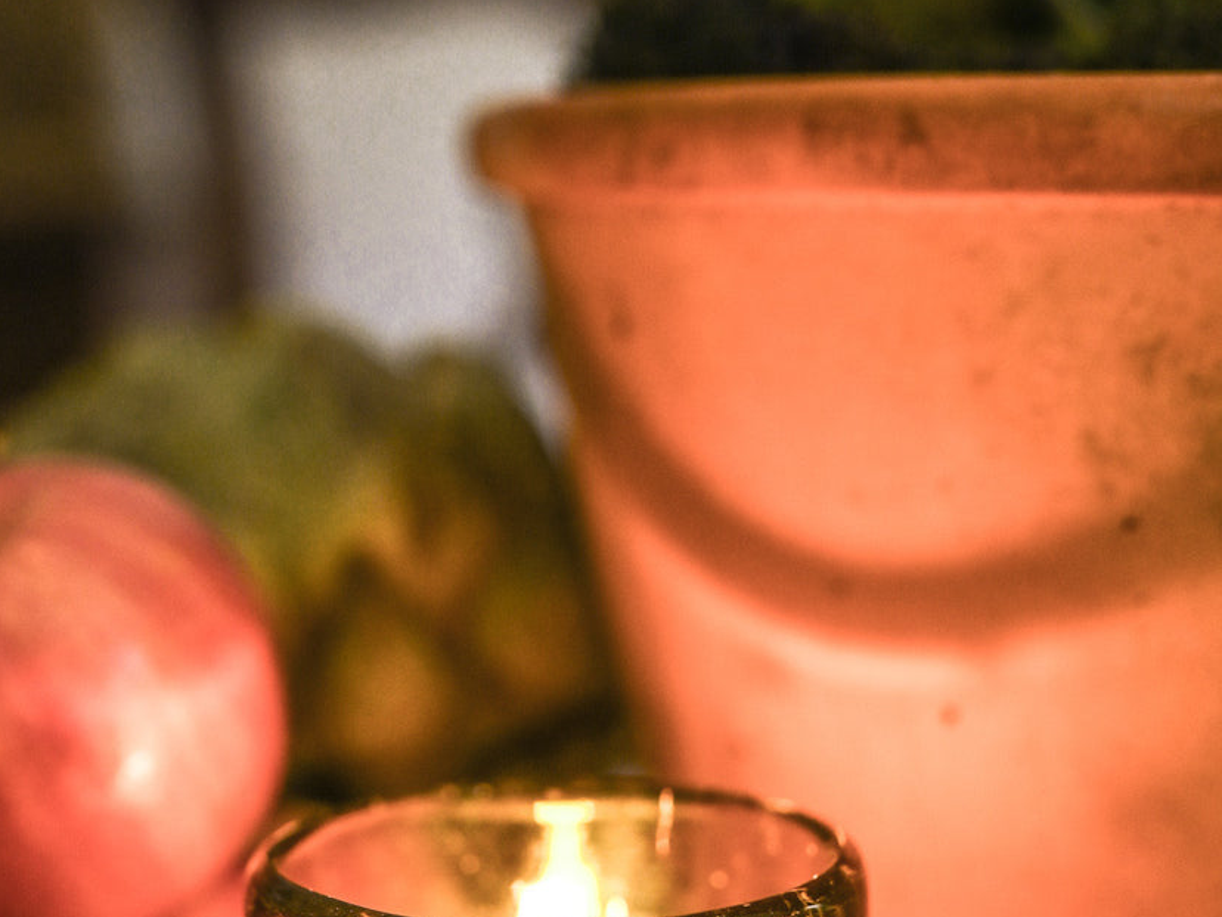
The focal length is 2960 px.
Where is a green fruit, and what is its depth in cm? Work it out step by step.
Position in the image: (362, 532)
Endpoints: (135, 331), (580, 722)
Size in the image = √((580 - 135)² + (722 - 331)²) = 592 px
True size ≈ 9.5 cm
Distance = focal length · true size / size in the image = 2960 · 9.5 / 592 = 47.5 cm
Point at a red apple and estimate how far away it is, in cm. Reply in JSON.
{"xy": [40, 705], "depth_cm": 36.0}
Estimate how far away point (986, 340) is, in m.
0.336
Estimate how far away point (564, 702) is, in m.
0.480
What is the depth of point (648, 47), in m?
0.374
